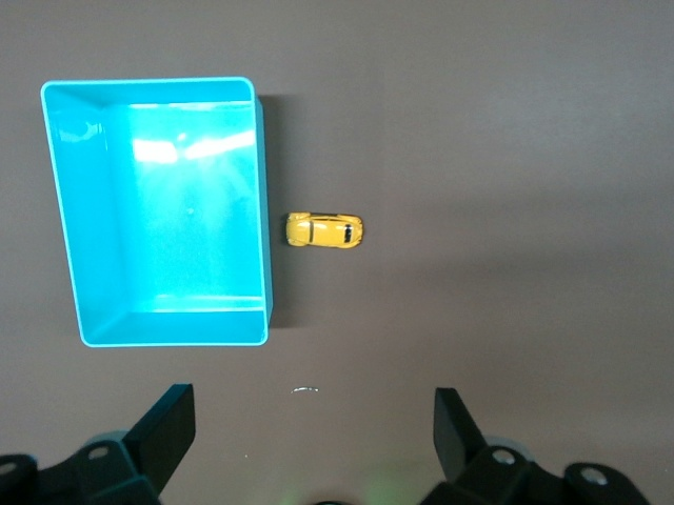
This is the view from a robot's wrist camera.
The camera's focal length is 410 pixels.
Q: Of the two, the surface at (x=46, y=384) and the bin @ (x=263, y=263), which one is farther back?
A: surface at (x=46, y=384)
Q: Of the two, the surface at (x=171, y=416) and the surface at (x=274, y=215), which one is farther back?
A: surface at (x=274, y=215)
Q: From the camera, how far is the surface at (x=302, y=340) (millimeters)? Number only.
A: 628
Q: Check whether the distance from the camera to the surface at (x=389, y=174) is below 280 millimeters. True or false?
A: False
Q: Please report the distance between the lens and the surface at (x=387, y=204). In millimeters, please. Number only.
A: 583
